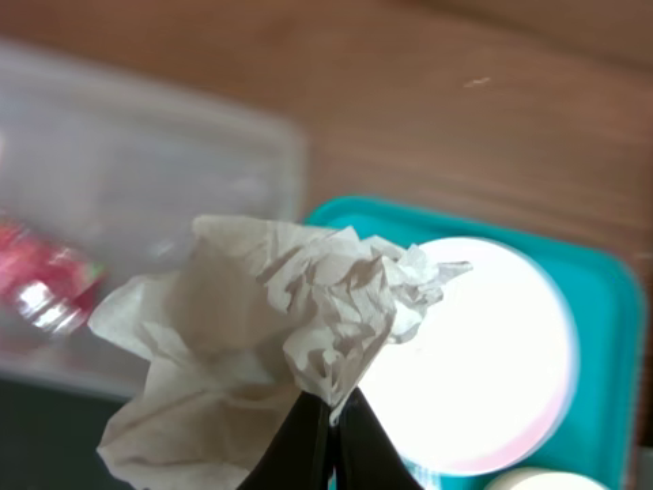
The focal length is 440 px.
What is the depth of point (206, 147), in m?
0.375
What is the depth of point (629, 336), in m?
0.384
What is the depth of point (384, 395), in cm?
36.1
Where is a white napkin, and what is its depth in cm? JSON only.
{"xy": [267, 324], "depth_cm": 11.0}
